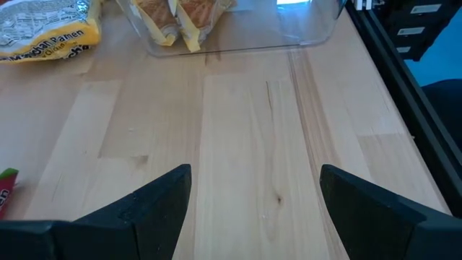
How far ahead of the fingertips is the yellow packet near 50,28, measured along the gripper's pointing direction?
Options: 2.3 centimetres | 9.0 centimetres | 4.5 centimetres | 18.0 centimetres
18.0 centimetres
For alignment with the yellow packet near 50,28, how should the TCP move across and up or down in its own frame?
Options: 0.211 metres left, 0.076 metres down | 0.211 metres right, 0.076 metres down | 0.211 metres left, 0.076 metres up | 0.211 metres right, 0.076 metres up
0.211 metres left, 0.076 metres up
